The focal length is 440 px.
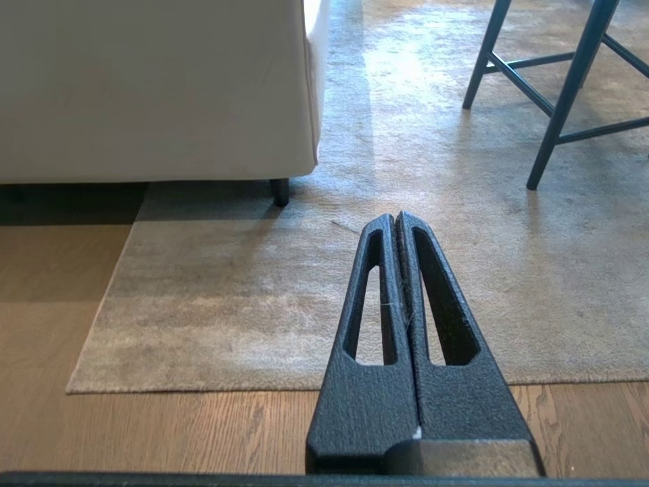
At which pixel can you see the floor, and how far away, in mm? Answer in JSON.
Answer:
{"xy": [28, 420], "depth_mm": 778}

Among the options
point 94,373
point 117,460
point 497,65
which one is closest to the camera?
point 117,460

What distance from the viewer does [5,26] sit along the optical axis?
2.268ft

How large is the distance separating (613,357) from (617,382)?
48mm

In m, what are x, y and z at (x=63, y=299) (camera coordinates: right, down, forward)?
(-0.528, 0.115, 0.931)

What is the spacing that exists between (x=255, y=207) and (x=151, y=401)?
0.47 m

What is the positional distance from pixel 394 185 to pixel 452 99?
42.1cm

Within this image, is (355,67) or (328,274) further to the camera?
(355,67)

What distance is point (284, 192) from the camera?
3.395ft

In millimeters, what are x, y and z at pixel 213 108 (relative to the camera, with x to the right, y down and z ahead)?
(-193, -235, 786)

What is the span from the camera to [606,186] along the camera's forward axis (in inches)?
40.61

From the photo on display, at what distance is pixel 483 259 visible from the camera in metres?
0.92

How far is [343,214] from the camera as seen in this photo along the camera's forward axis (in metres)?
1.03

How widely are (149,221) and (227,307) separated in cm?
31.9

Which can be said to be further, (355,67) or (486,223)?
(355,67)

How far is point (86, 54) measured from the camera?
719mm

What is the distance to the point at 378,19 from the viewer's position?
1.63 m

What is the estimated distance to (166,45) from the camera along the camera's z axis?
0.70 m
